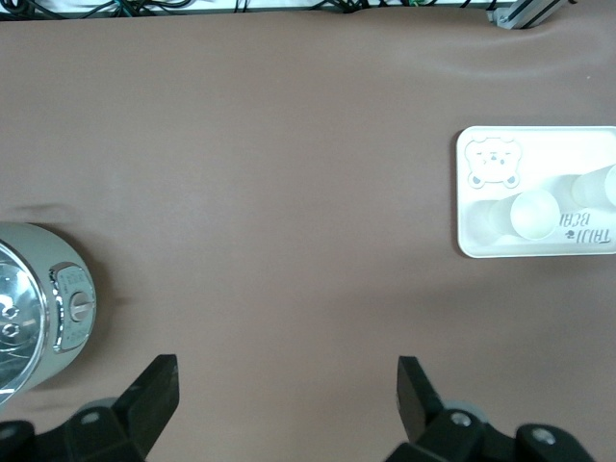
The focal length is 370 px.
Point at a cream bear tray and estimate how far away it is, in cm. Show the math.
Position in the image: (535, 170)
Edge pixels: (536, 127), (536, 255)
Size in the image = 255 − 127 = 128 px
True size ≈ 22.1 cm
Depth = focal length × true size / size in the image = 370 × 22.1 / 128 = 63.9 cm
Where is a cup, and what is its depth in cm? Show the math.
Position in the image: (529, 216)
Edge pixels: (517, 195), (532, 239)
Size in the image = √((532 − 517)² + (239 − 195)²) = 46 px
True size ≈ 7.1 cm
Depth = focal length × true size / size in the image = 370 × 7.1 / 46 = 57.1 cm
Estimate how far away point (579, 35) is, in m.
0.646
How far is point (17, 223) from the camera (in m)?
0.543
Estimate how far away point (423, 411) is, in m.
0.114
